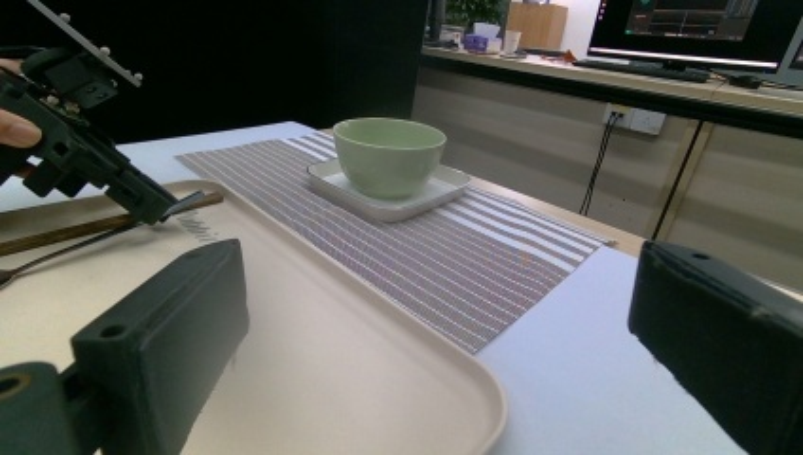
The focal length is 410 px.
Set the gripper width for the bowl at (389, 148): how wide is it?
4.1 in
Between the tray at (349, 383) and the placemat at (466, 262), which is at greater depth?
The placemat
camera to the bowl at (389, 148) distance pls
15.2 in
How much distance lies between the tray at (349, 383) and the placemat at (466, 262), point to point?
6.3 in
